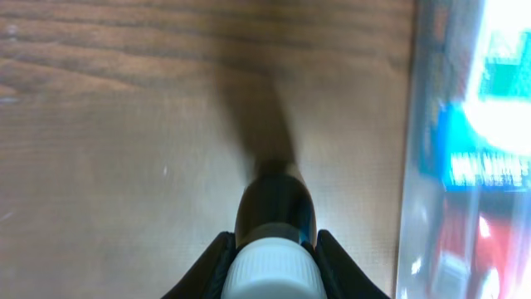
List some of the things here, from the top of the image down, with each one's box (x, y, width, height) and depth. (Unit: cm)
1. clear plastic container: [396, 0, 135, 299]; 19.4 cm
2. blue package: [436, 104, 95, 87]; 15.3 cm

